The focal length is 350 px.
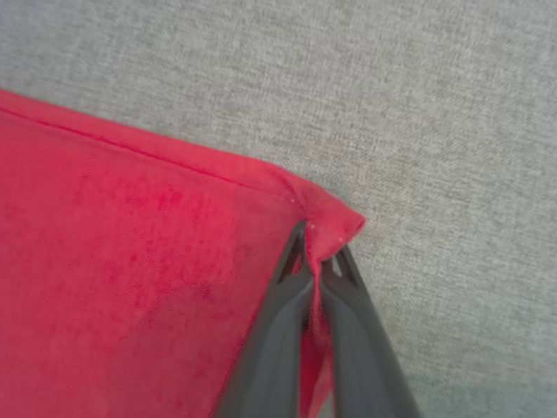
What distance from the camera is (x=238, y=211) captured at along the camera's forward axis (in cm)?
10.3

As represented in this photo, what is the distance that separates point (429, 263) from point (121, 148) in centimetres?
9.9

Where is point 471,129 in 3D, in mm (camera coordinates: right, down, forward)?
(60, -24, 102)

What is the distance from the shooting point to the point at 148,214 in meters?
0.104

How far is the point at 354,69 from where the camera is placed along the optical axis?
0.105m

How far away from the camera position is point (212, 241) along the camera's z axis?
103mm

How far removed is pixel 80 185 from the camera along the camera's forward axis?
10.6 centimetres

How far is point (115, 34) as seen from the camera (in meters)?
0.110

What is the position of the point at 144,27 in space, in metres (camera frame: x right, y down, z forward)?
(-0.042, -0.057, 0.110)

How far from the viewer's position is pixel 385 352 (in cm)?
6.2

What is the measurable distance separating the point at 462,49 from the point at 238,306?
0.343 ft

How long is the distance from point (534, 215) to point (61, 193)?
143mm

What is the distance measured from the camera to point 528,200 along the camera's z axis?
0.330 feet

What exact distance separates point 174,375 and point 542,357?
0.365 ft

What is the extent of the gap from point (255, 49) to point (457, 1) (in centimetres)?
6.7

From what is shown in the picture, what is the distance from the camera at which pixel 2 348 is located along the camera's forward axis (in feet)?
0.354

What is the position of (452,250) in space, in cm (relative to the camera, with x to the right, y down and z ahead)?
(5.3, 1.3, 10.2)
